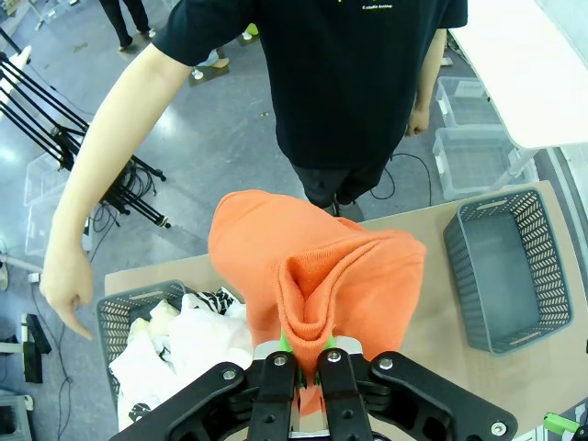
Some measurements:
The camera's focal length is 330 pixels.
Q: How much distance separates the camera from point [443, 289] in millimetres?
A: 656
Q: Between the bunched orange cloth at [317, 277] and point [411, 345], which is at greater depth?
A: point [411, 345]
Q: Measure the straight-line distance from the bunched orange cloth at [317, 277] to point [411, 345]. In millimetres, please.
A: 590
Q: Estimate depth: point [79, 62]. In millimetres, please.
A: 2383
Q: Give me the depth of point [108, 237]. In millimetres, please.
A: 1765
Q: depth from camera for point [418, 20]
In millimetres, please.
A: 457
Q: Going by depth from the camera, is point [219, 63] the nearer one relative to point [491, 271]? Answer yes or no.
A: No
